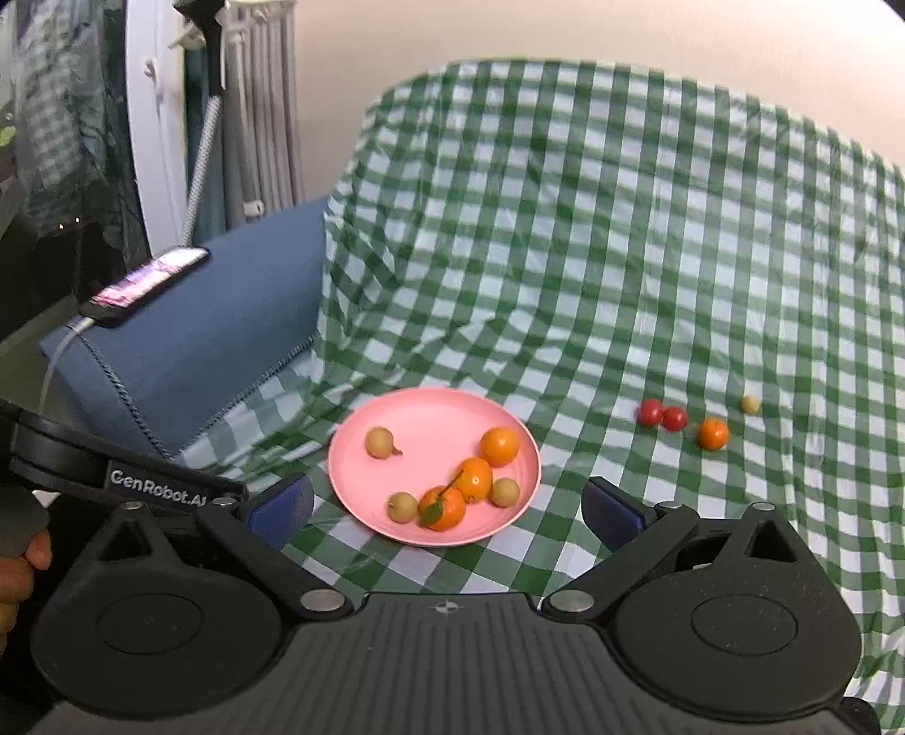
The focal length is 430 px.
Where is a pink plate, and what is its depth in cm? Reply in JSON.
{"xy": [429, 412], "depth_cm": 46.1}
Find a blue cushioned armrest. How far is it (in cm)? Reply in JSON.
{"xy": [215, 316], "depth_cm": 38.5}
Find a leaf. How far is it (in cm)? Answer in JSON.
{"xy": [431, 514], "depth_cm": 33.5}
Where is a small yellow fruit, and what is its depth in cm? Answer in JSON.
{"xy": [749, 403], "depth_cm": 46.5}
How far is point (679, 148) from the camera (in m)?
0.545
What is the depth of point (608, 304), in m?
0.602
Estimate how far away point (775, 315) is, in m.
0.508
